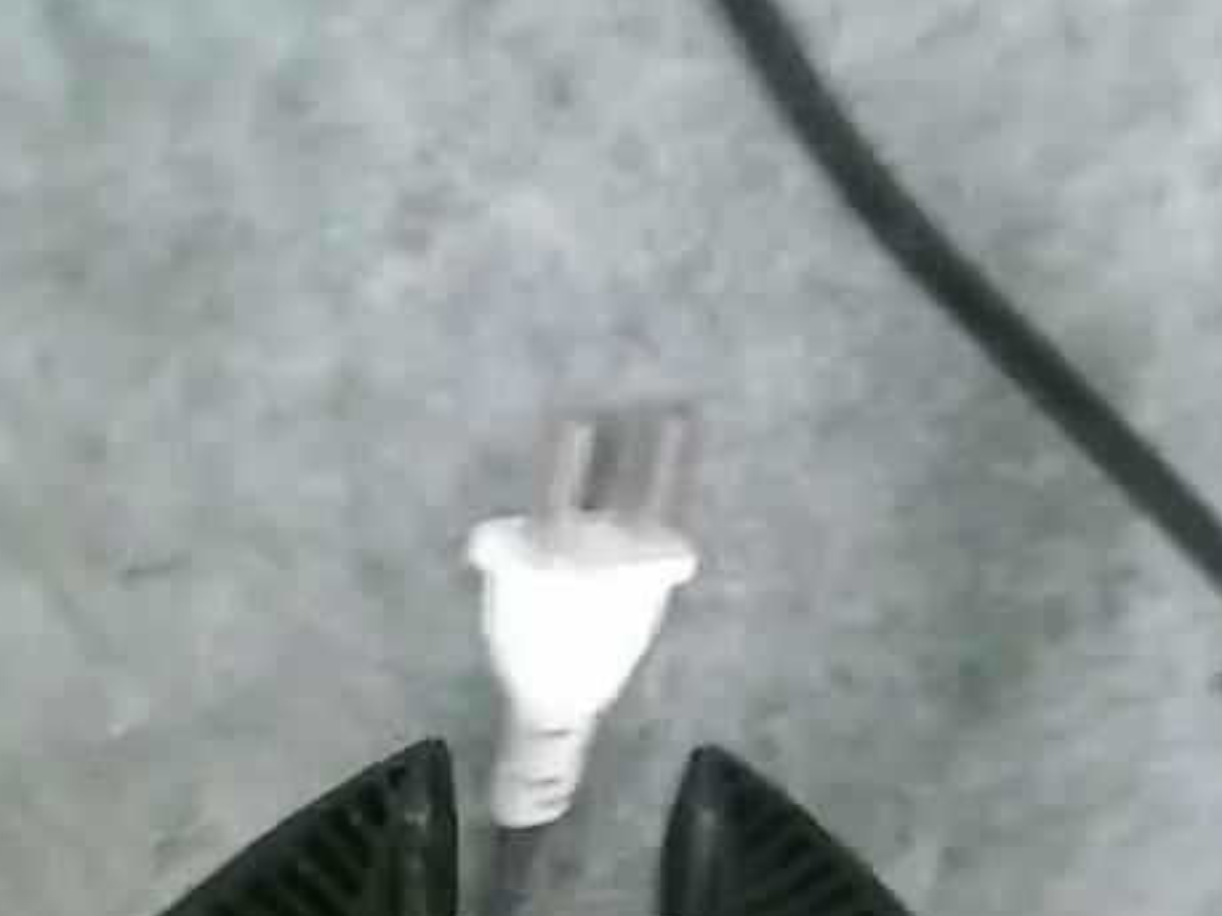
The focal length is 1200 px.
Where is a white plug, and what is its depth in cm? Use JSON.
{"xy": [581, 579], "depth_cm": 13.7}
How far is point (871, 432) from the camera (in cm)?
14.6
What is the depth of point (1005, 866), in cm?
18.0
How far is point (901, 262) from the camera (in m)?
0.14
